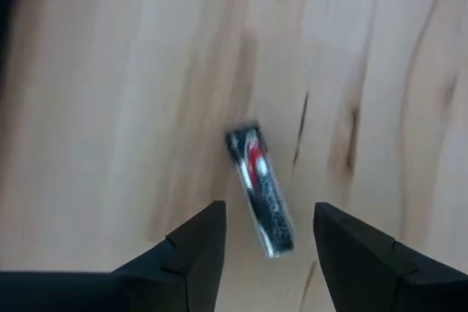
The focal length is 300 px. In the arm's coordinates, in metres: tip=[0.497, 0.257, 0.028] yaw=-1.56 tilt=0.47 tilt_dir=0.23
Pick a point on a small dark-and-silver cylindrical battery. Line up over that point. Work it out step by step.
Small dark-and-silver cylindrical battery: at (261, 202)
Where the gripper would land: (273, 217)
Offset right in the image ~ -0.005 m
Offset up in the image ~ 0.005 m
Image right, in the arm's axes = (cos(yaw), sin(yaw)) = (cos(-1.56), sin(-1.56)) = (0.011, -1.000)
Image up, in the arm's axes = (-sin(yaw), cos(yaw)) = (1.000, 0.011)
Move = offset right * image right + offset up * image up = -0.005 * (0.011, -1.000) + 0.005 * (1.000, 0.011) = (0.005, 0.005) m
Goal = tip + move = (0.497, 0.257) + (0.005, 0.005) = (0.502, 0.262) m
Length of the move = sqrt(0.005**2 + 0.005**2) = 0.007 m
Lined up already (within 0.02 m)? 0.007 < 0.02, so yes
